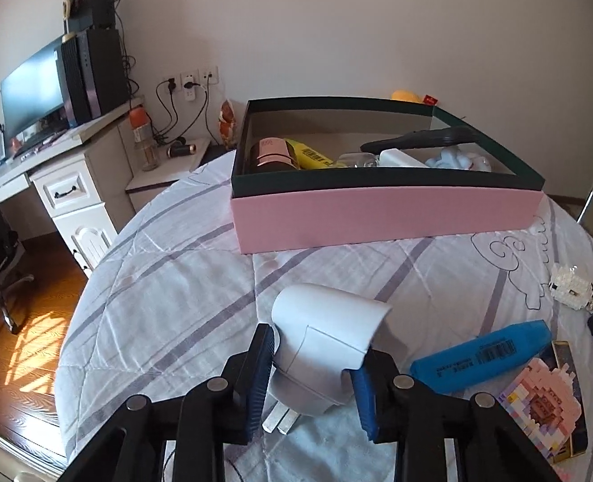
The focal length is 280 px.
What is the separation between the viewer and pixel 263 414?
10.8cm

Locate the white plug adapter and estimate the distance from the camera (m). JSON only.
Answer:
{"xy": [329, 339], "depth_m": 0.096}

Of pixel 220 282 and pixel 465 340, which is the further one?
pixel 220 282

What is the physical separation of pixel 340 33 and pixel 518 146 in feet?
4.62

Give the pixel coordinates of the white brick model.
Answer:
[572,285]

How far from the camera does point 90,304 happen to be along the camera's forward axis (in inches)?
6.10

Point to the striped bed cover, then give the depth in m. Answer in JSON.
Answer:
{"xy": [170, 297], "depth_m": 0.160}

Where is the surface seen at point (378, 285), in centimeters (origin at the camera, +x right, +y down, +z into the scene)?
(5.1, 2.8, 16.5)

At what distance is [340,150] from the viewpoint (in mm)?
323

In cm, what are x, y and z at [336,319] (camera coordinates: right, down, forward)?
(1.5, 2.9, 9.8)

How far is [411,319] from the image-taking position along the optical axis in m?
0.14

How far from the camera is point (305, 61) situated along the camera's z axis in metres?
1.04

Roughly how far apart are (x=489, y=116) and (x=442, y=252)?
1.66 metres

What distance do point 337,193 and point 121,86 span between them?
3.992 ft

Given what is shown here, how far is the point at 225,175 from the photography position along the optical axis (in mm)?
282

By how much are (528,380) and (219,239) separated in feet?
0.72

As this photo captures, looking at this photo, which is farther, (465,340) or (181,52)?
(181,52)

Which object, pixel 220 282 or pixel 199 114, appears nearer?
pixel 220 282

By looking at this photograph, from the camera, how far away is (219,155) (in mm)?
1113

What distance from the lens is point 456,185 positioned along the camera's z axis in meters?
0.17
